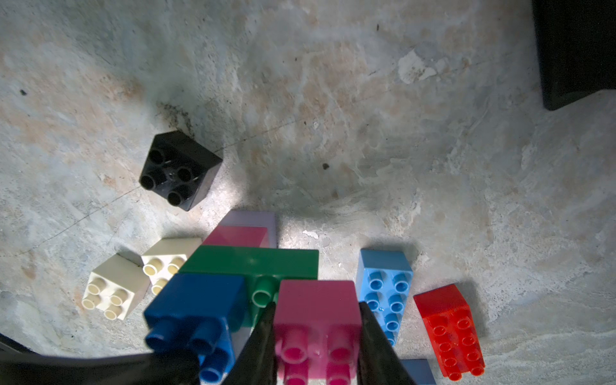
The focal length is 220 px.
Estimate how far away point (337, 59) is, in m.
0.115
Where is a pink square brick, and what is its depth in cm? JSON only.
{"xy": [317, 318], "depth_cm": 7.4}
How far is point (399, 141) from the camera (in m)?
0.129
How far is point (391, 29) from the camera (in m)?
0.110
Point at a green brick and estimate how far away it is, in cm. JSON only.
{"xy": [266, 266], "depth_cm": 9.8}
